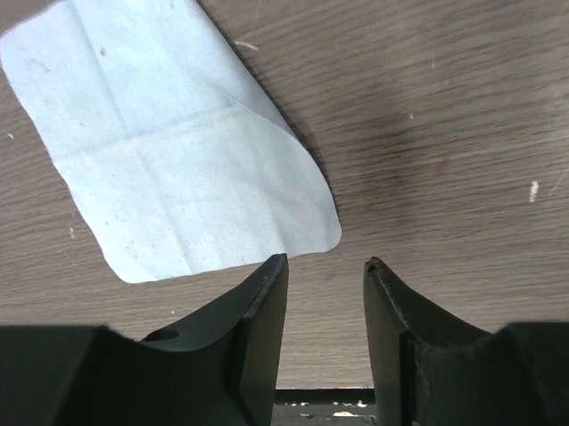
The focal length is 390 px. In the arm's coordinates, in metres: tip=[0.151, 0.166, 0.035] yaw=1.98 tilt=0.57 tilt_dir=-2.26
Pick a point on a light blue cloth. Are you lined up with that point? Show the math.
Light blue cloth: pixel (189, 171)
Where the gripper would land: (340, 238)
Error right in the picture ≈ -0.072 m
Error up in the picture ≈ 0.027 m
Picture right, in the arm's axes = (cos(yaw), sin(yaw)) = (cos(1.98), sin(1.98)) = (-0.398, 0.917)
Picture up, in the arm's axes = (-sin(yaw), cos(yaw)) = (-0.917, -0.398)
Move = error right × picture right + error up × picture up = -0.072 × (-0.398, 0.917) + 0.027 × (-0.917, -0.398) = (0.004, -0.077) m
Target = tip + move = (0.151, 0.166) + (0.004, -0.077) = (0.155, 0.089) m
Distance to move = √(0.004² + (-0.077)²) = 0.077 m
Lined up (within 0.02 m)? 0.077 ≥ 0.02, so no
